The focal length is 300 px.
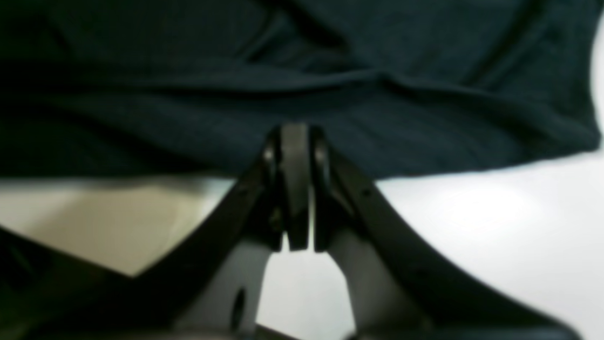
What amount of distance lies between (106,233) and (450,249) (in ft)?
0.624

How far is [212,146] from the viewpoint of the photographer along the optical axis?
166mm

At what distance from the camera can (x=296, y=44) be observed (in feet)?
0.616

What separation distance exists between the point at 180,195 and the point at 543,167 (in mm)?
224

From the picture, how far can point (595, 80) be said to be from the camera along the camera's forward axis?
0.205 meters

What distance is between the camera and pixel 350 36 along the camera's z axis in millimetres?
189

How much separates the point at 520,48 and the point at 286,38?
0.527ft

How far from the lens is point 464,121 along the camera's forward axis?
0.605 feet

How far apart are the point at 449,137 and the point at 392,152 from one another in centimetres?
3.9

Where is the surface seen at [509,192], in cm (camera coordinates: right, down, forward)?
(12.9, 1.4, 18.0)

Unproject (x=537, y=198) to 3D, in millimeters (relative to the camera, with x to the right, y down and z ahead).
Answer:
(148, 18, 182)

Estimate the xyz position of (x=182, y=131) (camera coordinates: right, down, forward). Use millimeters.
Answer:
(-67, -21, 167)

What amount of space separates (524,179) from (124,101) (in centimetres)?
24.7

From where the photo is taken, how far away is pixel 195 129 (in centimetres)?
16.8

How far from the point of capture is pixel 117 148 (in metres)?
0.164

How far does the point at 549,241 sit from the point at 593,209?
0.041m

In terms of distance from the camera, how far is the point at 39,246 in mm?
153

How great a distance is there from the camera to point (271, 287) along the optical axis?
155 millimetres
